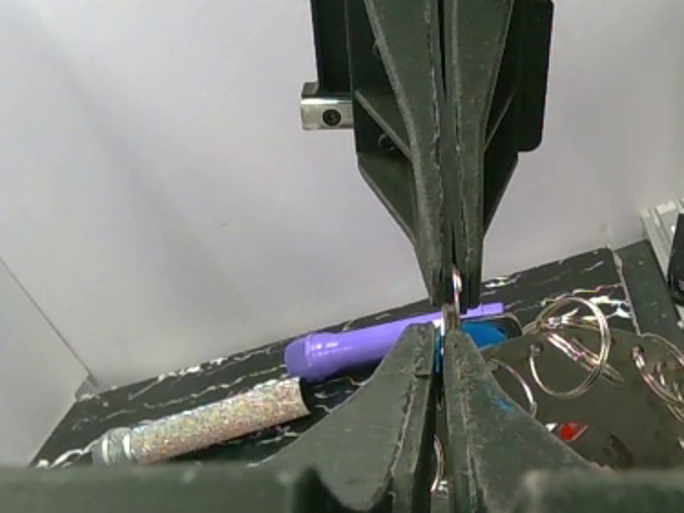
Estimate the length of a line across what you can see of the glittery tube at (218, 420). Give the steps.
Real size: about 22.3 cm
Opposite edges: (93, 458), (301, 396)
Apparent size = sqrt((301 - 93)^2 + (458 - 396)^2) = 217 px
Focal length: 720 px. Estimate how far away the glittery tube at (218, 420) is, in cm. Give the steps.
Distance from the camera = focal length * real size / apparent size = 720 * 22.3 / 217 = 74.0 cm
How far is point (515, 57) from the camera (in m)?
0.211
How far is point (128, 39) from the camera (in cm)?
70.2
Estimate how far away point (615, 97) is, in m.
0.728
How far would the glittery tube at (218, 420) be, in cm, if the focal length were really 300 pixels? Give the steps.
Distance from the camera = focal length * real size / apparent size = 300 * 22.3 / 217 = 30.8 cm
